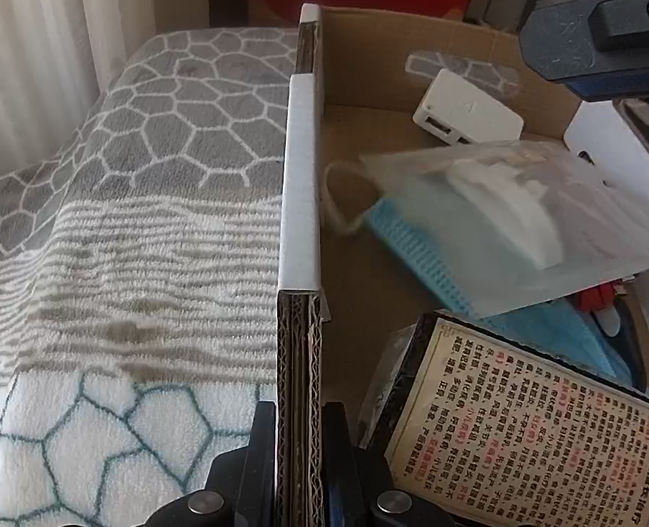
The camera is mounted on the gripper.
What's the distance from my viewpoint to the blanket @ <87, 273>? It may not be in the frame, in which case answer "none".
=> 166 mm
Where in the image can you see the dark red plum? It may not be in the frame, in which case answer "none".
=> none
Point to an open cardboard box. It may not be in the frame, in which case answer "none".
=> <302, 187>
